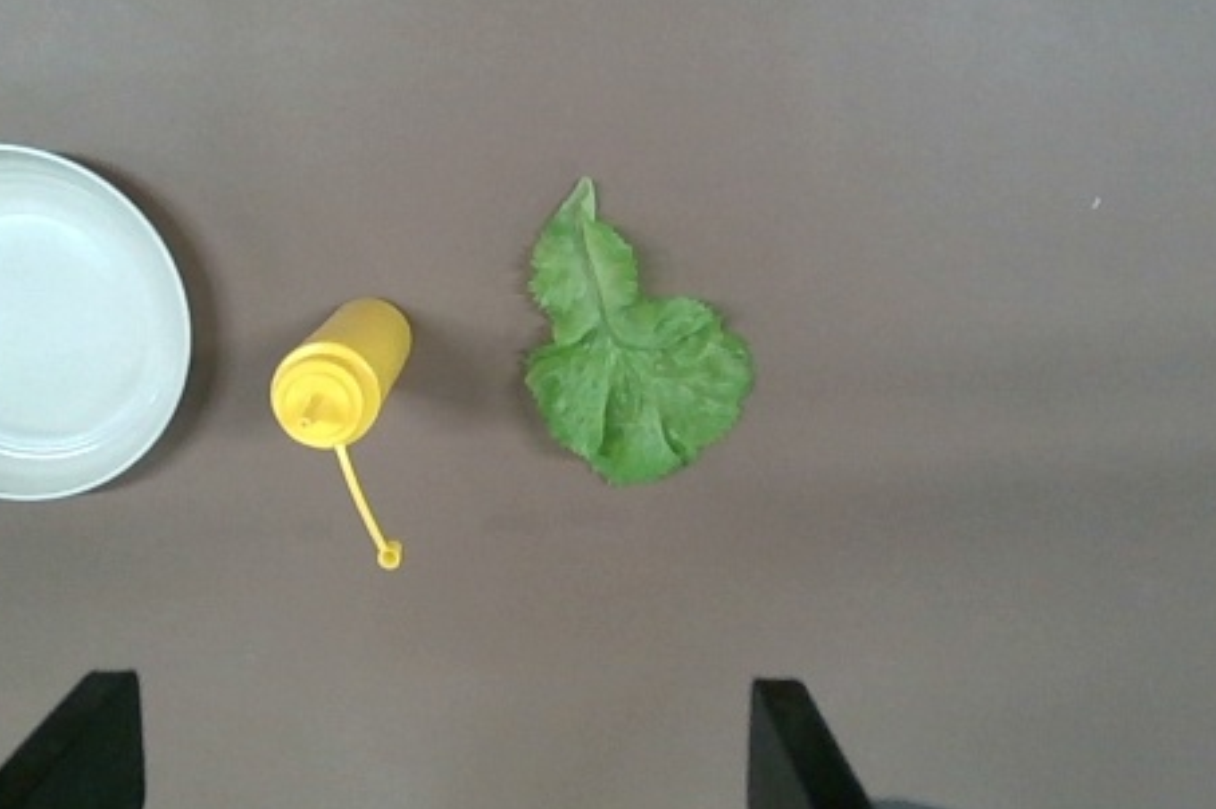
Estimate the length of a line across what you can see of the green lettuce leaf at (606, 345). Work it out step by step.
Real size ≈ 14.1 cm
Endpoints: (531, 266), (704, 446)
Size in the image = √((704 - 531)² + (446 - 266)²) = 250 px
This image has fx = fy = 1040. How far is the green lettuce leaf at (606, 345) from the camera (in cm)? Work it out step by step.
Distance from the camera = focal length · real size / size in the image = 1040 · 14.1 / 250 = 58.7 cm
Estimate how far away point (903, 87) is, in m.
0.558
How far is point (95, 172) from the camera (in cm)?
57.1
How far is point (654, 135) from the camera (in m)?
0.565
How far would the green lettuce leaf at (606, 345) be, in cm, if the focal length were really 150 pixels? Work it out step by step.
Distance from the camera = focal length · real size / size in the image = 150 · 14.1 / 250 = 8.5 cm
